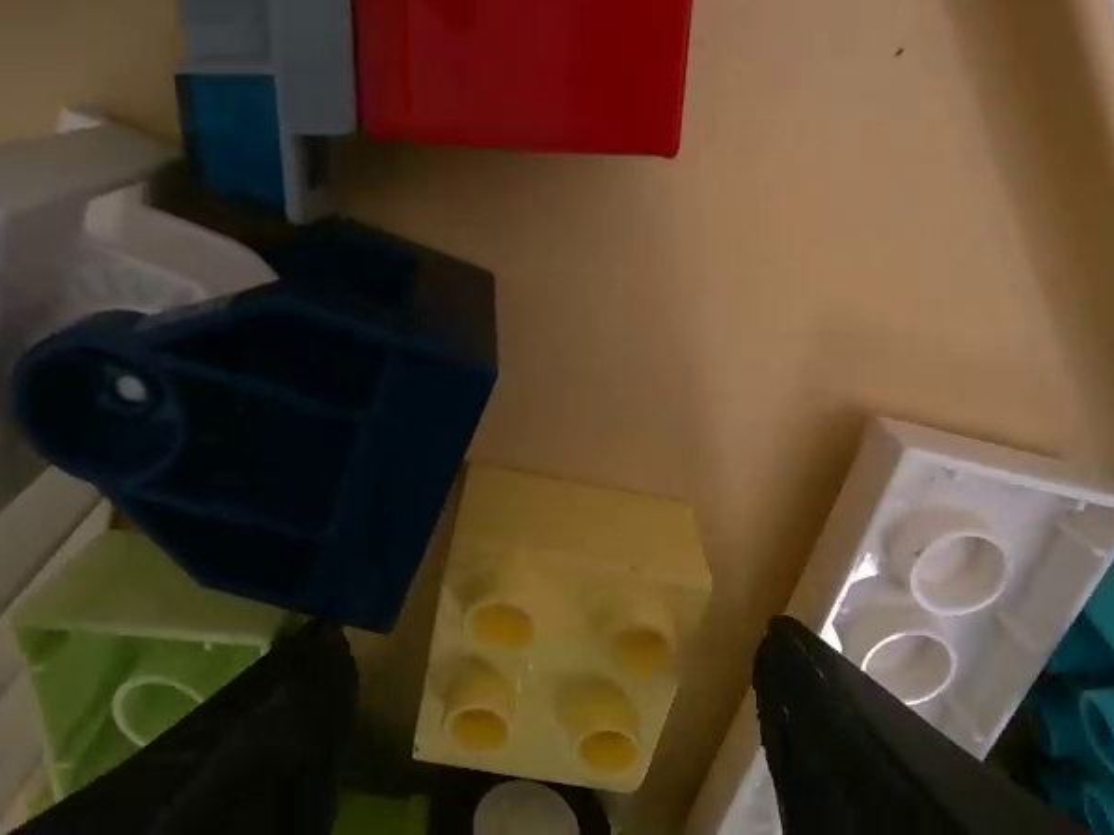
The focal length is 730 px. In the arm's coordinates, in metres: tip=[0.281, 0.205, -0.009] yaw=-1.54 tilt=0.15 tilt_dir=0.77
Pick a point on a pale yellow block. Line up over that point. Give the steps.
Pale yellow block: pixel (561, 632)
Where the gripper would land: (552, 658)
Offset right in the image ≈ 0.001 m
Offset up in the image ≈ 0.006 m
Image right, in the arm's axes = (cos(yaw), sin(yaw)) = (cos(-1.54), sin(-1.54)) = (0.031, -1.000)
Image up, in the arm's axes = (-sin(yaw), cos(yaw)) = (1.000, 0.031)
Move = offset right * image right + offset up * image up = 0.001 * (0.031, -1.000) + 0.006 * (1.000, 0.031) = (0.006, -0.001) m
Target = tip + move = (0.281, 0.205) + (0.006, -0.001) = (0.287, 0.204) m
Distance to move = sqrt(0.006^2 + (-0.001)^2) = 0.006 m
Lined up to begin with (within 0.02 m)? 0.006 < 0.02, so yes
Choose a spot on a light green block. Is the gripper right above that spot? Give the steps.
Light green block: pixel (144, 657)
Where the gripper would land: (552, 658)
Offset right in the image ≈ -0.048 m
Offset up in the image ≈ 0.006 m
Image right, in the arm's axes = (cos(yaw), sin(yaw)) = (cos(-1.54), sin(-1.54)) = (0.031, -1.000)
Image up, in the arm's axes = (-sin(yaw), cos(yaw)) = (1.000, 0.031)
Move = offset right * image right + offset up * image up = -0.048 * (0.031, -1.000) + 0.006 * (1.000, 0.031) = (0.005, 0.048) m
Target = tip + move = (0.281, 0.205) + (0.005, 0.048) = (0.286, 0.253) m
Distance to move = sqrt(0.005^2 + 0.048^2) = 0.048 m
Lined up (within 0.02 m)? 0.048 >= 0.02, so no
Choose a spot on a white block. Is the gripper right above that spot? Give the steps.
White block: pixel (924, 593)
Where the gripper would land: (552, 658)
Offset right in the image ≈ 0.050 m
Offset up in the image ≈ 0.004 m
Image right, in the arm's axes = (cos(yaw), sin(yaw)) = (cos(-1.54), sin(-1.54)) = (0.031, -1.000)
Image up, in the arm's axes = (-sin(yaw), cos(yaw)) = (1.000, 0.031)
Move = offset right * image right + offset up * image up = 0.050 * (0.031, -1.000) + 0.004 * (1.000, 0.031) = (0.006, -0.050) m
Target = tip + move = (0.281, 0.205) + (0.006, -0.050) = (0.287, 0.155) m
Distance to move = sqrt(0.006^2 + (-0.050)^2) = 0.050 m
Lined up (within 0.02 m)? 0.050 >= 0.02, so no
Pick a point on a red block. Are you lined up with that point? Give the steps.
Red block: pixel (524, 36)
Where the gripper would land: (552, 658)
Offset right in the image ≈ -0.001 m
Offset up in the image ≈ 0.072 m
Image right, in the arm's axes = (cos(yaw), sin(yaw)) = (cos(-1.54), sin(-1.54)) = (0.031, -1.000)
Image up, in the arm's axes = (-sin(yaw), cos(yaw)) = (1.000, 0.031)
Move = offset right * image right + offset up * image up = -0.001 * (0.031, -1.000) + 0.072 * (1.000, 0.031) = (0.072, 0.003) m
Target = tip + move = (0.281, 0.205) + (0.072, 0.003) = (0.353, 0.208) m
Distance to move = sqrt(0.072^2 + 0.003^2) = 0.072 m
Lined up (within 0.02 m)? 0.072 >= 0.02, so no
